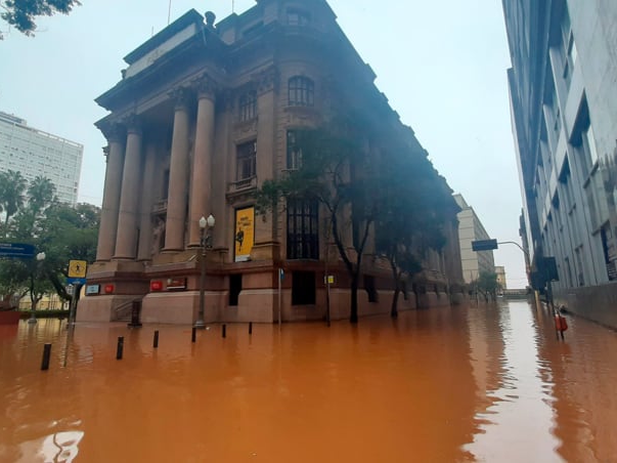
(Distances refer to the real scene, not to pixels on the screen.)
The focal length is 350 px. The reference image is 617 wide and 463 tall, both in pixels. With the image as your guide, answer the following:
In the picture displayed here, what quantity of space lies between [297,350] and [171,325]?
13567 millimetres

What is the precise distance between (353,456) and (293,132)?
23088 millimetres

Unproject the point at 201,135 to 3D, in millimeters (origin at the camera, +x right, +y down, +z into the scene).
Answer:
(-7657, -6815, 25139)

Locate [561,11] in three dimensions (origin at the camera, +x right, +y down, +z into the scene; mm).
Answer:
(12216, -10632, 17180)

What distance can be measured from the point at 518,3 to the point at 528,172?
97.0 ft

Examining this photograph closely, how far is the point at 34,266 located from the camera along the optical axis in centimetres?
3322

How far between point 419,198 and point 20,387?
21.3 metres

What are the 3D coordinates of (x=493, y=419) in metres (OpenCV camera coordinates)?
(2.32, 2.35, 4.46)

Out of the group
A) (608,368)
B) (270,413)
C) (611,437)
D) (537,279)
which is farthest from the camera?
(537,279)

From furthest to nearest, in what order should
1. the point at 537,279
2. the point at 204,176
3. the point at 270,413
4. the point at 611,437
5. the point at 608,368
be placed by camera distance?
the point at 537,279 → the point at 204,176 → the point at 608,368 → the point at 270,413 → the point at 611,437

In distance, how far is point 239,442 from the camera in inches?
157

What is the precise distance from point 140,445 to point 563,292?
37.8 m

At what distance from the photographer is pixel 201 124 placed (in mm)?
25373

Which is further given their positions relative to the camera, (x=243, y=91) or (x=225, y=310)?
(x=243, y=91)

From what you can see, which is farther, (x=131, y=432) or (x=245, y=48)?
(x=245, y=48)

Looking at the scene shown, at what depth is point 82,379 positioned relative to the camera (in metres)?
7.19

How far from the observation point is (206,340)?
1353cm

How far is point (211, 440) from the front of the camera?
4.01 m

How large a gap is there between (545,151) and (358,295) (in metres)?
21.2

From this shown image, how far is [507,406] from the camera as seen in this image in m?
4.97

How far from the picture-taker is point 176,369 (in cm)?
813

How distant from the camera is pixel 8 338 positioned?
52.6 ft

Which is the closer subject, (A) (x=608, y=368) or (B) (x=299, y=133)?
(A) (x=608, y=368)
